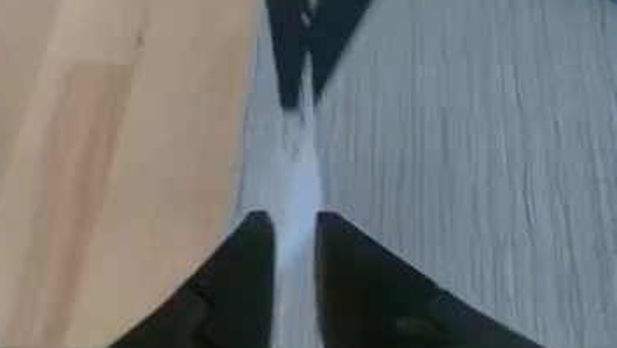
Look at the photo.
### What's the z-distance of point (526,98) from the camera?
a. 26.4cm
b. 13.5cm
a

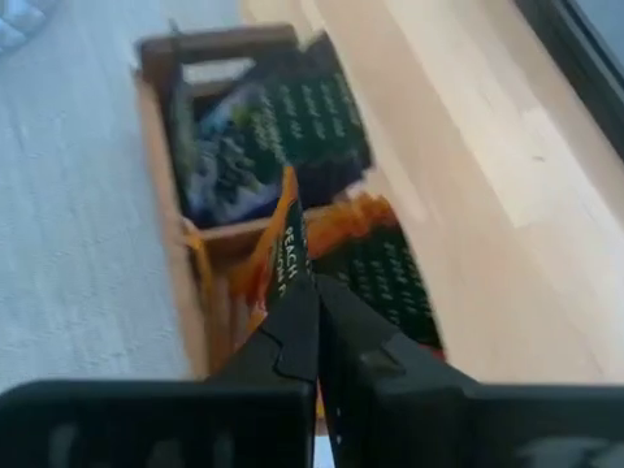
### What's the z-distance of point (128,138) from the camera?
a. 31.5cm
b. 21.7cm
b

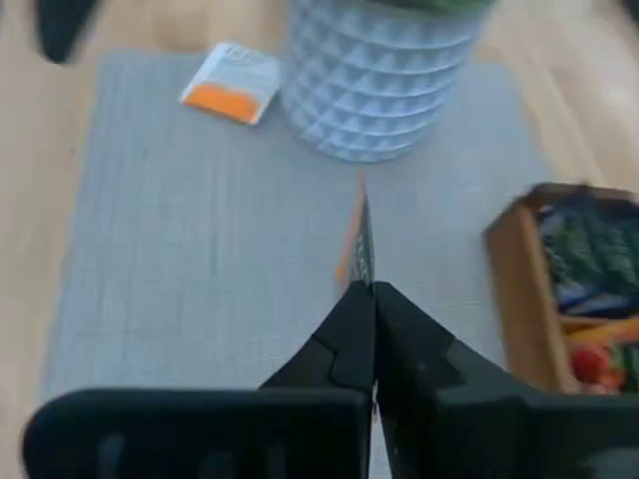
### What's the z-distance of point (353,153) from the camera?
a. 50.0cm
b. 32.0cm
b

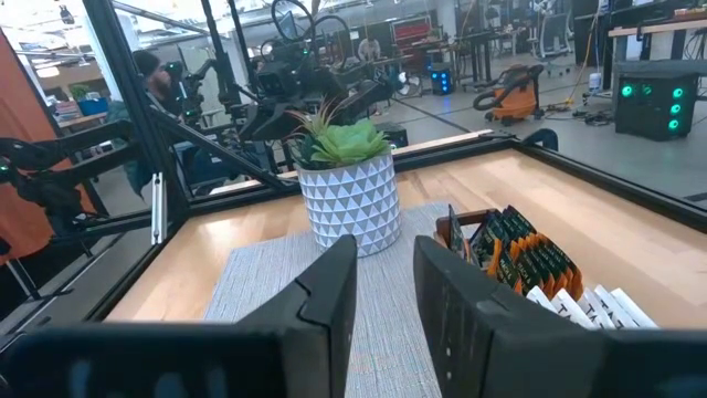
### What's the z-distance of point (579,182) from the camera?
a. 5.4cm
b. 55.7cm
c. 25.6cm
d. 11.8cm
b

